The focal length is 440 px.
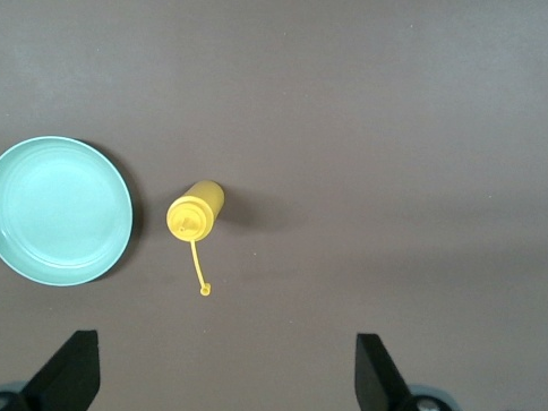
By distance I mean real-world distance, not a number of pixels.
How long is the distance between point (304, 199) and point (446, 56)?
10.02 inches

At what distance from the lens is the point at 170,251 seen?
59.2 cm

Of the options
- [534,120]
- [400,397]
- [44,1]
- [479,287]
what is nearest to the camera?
[400,397]

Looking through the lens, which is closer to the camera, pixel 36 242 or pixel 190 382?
pixel 36 242

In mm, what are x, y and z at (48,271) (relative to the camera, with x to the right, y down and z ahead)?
(-304, 88, 581)

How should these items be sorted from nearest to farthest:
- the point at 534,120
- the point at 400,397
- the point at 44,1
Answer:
the point at 400,397, the point at 44,1, the point at 534,120

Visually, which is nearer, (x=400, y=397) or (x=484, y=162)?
(x=400, y=397)

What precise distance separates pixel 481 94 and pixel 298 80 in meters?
0.233

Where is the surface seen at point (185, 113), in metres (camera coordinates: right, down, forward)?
(-0.115, -0.118, 0.556)

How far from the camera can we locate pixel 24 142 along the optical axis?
536mm

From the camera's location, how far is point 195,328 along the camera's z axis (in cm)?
61.5

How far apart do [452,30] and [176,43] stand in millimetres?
345

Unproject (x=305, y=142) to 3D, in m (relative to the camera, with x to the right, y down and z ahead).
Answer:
(0.040, -0.082, 0.564)

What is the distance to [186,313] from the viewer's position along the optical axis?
61.1 cm

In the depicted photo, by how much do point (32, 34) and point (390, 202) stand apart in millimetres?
509

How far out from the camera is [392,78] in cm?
54.9

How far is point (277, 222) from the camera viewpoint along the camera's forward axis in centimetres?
58.4

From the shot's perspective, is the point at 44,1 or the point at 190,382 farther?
the point at 190,382

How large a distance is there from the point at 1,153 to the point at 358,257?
496 mm

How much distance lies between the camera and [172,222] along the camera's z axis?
428mm

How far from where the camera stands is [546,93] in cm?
55.5

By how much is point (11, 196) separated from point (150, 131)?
0.673 feet

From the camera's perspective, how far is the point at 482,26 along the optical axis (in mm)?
537
